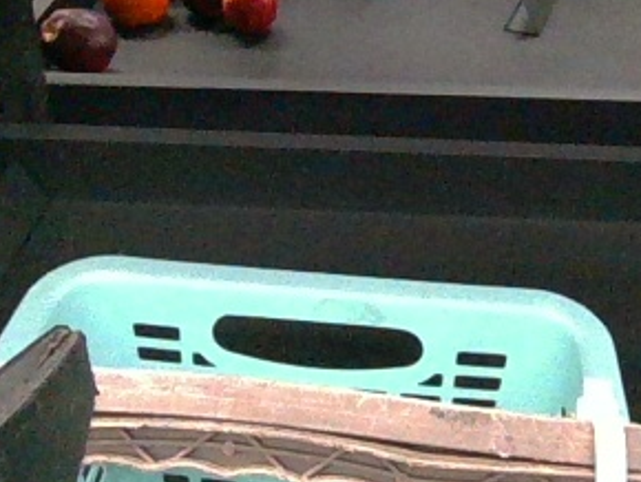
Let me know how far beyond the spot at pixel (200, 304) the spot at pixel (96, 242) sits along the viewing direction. Roughly 0.350 meters farther from the camera.
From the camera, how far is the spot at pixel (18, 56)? The depth is 0.816 meters.
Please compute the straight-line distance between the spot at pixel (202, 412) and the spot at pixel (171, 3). Roughly 1.142 meters in a straight line.
